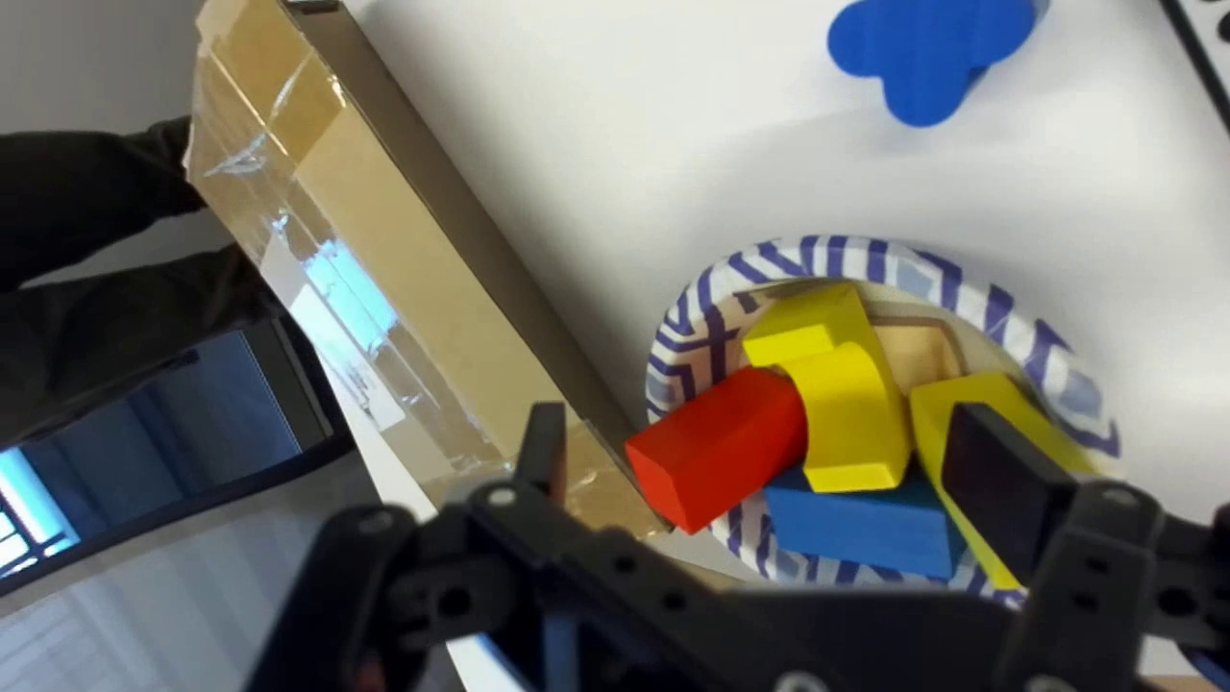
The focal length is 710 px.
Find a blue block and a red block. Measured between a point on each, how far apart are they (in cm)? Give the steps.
Blue block: at (866, 529), depth ≈ 22.6 cm
Red block: at (721, 446), depth ≈ 23.1 cm
Offset across the image ≈ 5.3 cm
Depth offset = 23.1 - 22.6 = 0.5 cm
Straight-line distance = √(offset across the image² + depth offset²) = √(5.3² + 0.5²) = 5.3 cm
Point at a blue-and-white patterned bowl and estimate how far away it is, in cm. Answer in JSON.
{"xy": [836, 255], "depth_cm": 19.6}
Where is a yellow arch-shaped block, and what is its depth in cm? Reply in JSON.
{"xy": [855, 423], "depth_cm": 22.8}
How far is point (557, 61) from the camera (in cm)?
26.2
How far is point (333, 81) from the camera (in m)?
0.245
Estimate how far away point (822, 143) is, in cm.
22.5
